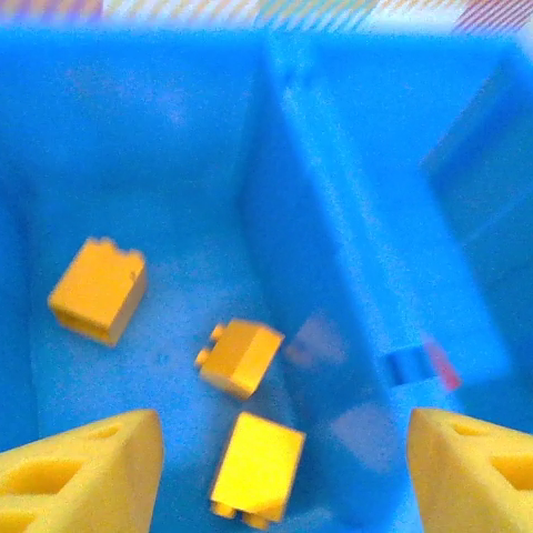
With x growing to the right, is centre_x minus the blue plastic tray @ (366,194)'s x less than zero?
yes

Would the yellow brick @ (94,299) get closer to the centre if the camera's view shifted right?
no

